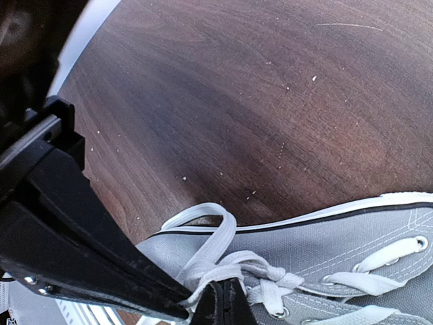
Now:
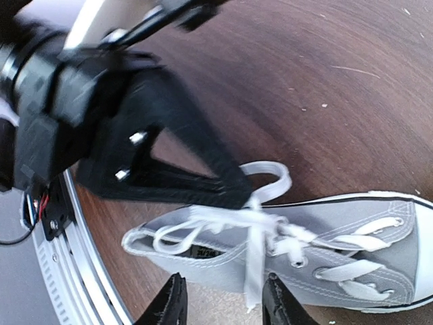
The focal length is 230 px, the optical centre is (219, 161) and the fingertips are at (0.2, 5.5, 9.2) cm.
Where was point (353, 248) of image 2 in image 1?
[352, 294]
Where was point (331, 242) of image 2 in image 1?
[325, 285]
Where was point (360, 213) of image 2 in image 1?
[369, 232]
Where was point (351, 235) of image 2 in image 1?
[353, 273]
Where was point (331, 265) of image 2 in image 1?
[323, 317]
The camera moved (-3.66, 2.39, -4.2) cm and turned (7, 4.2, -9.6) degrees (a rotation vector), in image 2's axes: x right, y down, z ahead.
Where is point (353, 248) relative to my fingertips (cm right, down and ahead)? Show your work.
In image 1: (352, 294)
Lens distortion: too large to triangulate
Estimated depth ≈ 11.2 cm
Right of the camera ≈ 7.8 cm
Down from the camera ≈ 5.1 cm
From the fingertips = (right, down, depth) − fingertips = (7.8, 5.1, 11.2) − (0.2, 5.5, 9.2) = (7.6, -0.4, 2.0) cm
Between the fingers? no
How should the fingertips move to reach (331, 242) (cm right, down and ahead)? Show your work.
In image 1: (325, 285)
Lens distortion: too large to triangulate
Estimated depth ≈ 11.9 cm
Right of the camera ≈ 6.6 cm
Down from the camera ≈ 4.8 cm
From the fingertips = (right, down, depth) − fingertips = (6.6, 4.8, 11.9) − (0.2, 5.5, 9.2) = (6.4, -0.7, 2.7) cm
Between the fingers? no
